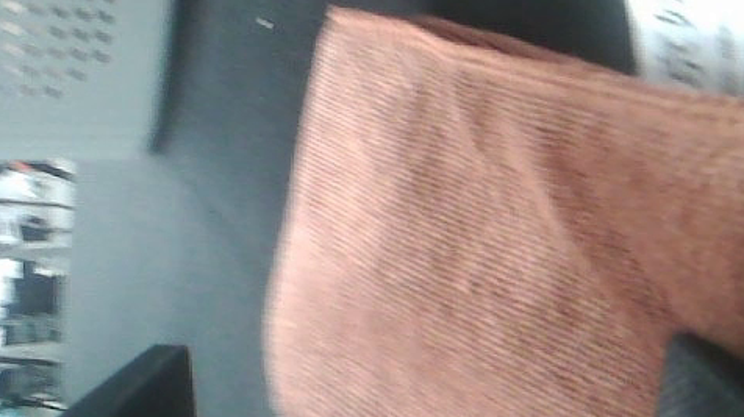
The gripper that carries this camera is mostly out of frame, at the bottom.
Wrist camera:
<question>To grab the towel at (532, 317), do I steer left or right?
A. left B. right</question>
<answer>B.</answer>
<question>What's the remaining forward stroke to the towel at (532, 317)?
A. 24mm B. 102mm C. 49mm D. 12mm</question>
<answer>A.</answer>
